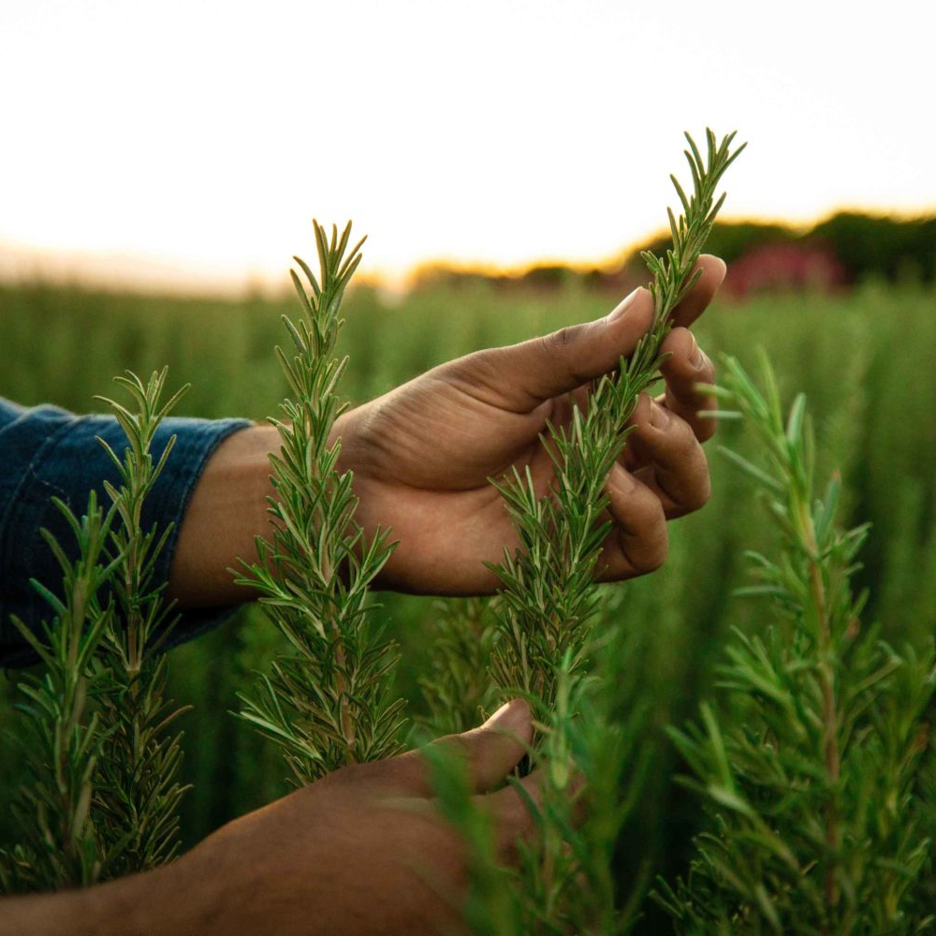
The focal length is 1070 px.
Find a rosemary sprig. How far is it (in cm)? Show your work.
Position in the image: (584, 467)
Edge pixels: (508, 686), (715, 139)
Apparent span = √((715 − 508)² + (686 − 139)²) = 585 px
True span ≈ 19.0 cm
Depth = focal length × true span / apparent span = 1070 × 19.0 / 585 = 34.8 cm
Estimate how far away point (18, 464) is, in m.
0.486
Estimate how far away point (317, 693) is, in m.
0.333
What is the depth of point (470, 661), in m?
0.439
